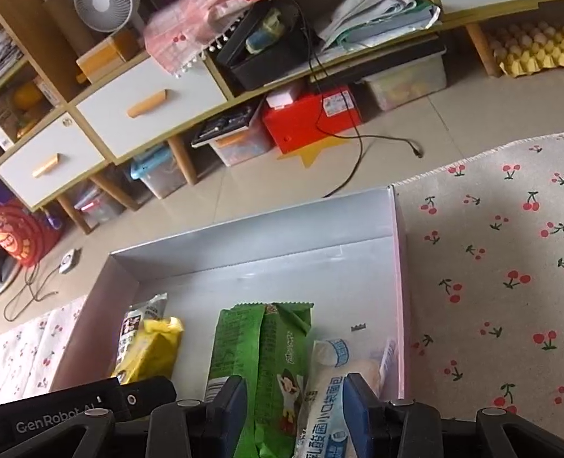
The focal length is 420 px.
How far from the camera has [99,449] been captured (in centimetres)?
6.7

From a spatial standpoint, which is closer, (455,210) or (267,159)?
(455,210)

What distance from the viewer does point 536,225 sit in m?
0.240

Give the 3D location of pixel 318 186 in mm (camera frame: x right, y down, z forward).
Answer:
(79, -93, 922)

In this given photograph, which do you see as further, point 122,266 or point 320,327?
point 122,266

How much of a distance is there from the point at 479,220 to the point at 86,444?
0.872ft

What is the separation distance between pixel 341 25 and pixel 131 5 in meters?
0.518

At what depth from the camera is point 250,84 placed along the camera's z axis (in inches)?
37.61

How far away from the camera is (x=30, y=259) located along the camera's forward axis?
137.0 centimetres

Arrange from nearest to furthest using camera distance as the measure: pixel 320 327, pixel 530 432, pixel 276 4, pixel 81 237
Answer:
pixel 530 432 < pixel 320 327 < pixel 276 4 < pixel 81 237

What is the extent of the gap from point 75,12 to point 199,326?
1.030 metres

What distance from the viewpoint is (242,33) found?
853 millimetres

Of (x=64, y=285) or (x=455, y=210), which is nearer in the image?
(x=455, y=210)

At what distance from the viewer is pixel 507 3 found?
773 millimetres

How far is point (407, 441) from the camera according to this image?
2.78 inches

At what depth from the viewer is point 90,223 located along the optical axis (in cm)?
131.5

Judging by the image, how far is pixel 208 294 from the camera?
32.4cm

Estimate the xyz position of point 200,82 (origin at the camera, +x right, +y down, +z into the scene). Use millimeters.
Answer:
(-192, -350, 953)

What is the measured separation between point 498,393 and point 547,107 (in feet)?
2.802

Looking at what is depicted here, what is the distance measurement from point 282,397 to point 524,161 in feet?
0.785

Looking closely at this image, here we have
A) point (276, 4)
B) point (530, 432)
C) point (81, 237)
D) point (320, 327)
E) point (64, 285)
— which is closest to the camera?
point (530, 432)

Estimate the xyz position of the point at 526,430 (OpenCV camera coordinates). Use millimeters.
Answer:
(51, 40, 69)

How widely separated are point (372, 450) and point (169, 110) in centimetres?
102.6
